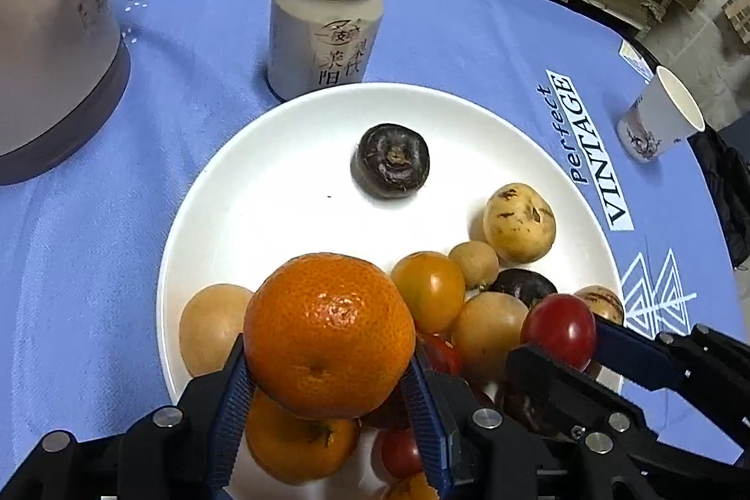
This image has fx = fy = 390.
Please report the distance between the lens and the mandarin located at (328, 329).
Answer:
Approximately 9.1 cm.
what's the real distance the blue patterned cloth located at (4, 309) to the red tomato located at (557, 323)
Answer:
Approximately 27.5 cm.
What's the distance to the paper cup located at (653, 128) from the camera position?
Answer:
Approximately 26.2 cm.
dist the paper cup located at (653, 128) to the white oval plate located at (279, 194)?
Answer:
Approximately 34.7 cm.
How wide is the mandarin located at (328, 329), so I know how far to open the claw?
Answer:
Approximately 4.3 cm.
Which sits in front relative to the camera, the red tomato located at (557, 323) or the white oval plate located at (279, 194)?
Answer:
The red tomato.
